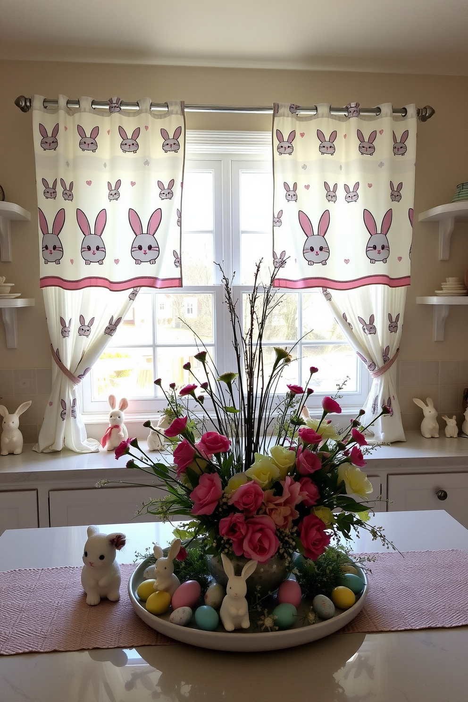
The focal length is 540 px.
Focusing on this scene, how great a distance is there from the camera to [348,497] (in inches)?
40.9

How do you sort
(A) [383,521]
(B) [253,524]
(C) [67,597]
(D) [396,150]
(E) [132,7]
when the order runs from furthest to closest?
(D) [396,150]
(E) [132,7]
(A) [383,521]
(C) [67,597]
(B) [253,524]

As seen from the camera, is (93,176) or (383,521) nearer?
(383,521)

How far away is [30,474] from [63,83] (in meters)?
1.90

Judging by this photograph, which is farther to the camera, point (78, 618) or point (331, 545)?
point (331, 545)

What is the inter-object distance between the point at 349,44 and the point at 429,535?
229cm

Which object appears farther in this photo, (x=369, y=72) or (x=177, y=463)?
(x=369, y=72)

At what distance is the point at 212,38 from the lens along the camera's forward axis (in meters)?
2.54

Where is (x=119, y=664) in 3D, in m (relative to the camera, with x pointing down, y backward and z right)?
(0.56, -0.96, -0.20)

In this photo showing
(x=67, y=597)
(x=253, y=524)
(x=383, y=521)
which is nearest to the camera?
(x=253, y=524)

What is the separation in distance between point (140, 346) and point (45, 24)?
1.55 metres

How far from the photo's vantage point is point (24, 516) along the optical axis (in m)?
2.36

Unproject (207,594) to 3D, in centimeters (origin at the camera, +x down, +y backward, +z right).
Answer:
(47, -106, -5)

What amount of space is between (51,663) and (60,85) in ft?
8.57

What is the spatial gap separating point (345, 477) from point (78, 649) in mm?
590

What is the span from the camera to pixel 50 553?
1.40 meters

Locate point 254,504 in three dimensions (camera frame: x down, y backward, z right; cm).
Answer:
(28, -97, 4)

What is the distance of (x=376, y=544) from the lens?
1.43 metres

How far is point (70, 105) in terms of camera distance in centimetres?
260

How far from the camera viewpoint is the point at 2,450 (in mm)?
2604

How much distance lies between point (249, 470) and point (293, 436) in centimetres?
16

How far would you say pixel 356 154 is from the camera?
273cm

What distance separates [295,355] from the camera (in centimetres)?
305
